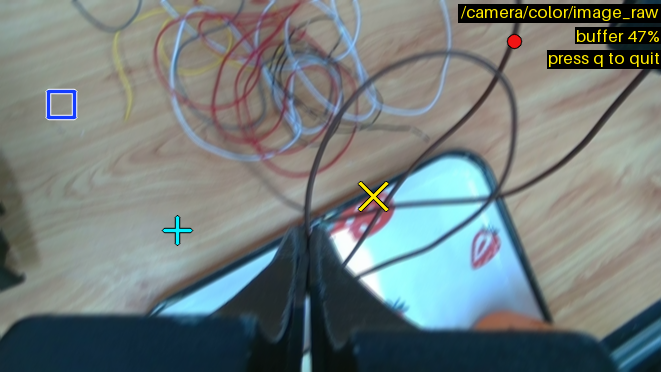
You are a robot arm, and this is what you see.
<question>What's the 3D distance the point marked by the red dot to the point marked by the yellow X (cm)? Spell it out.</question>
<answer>Twenty-two centimetres</answer>
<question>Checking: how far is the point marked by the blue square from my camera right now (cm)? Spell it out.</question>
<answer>Thirty-two centimetres</answer>
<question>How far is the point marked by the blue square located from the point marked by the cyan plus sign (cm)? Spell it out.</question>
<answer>Thirteen centimetres</answer>
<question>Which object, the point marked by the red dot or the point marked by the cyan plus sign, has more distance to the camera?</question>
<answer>The point marked by the red dot</answer>
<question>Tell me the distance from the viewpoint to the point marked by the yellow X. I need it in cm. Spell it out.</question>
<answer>Thirty-eight centimetres</answer>
